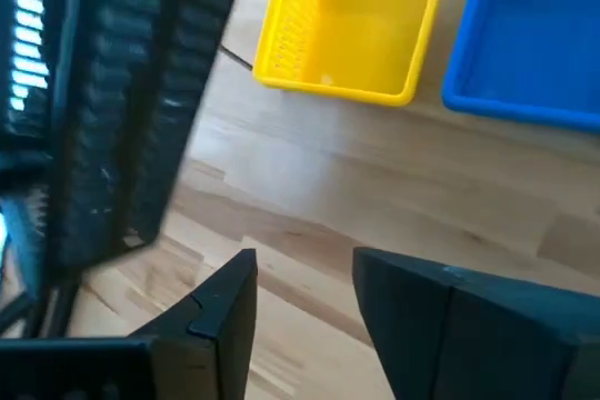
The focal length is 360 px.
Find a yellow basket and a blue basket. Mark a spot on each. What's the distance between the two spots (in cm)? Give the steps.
Yellow basket: at (341, 49), depth ~ 34.6 cm
Blue basket: at (535, 72), depth ~ 27.0 cm
Offset in the image plane ~ 14.1 cm
Depth offset = 34.6 - 27.0 = 7.6 cm
Distance = sqrt(offset in the image plane**2 + depth offset**2) = sqrt(14.1**2 + 7.6**2) = 16.0 cm
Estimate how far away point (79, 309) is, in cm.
50.6
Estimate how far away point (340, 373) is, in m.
0.343
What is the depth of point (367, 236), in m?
0.335
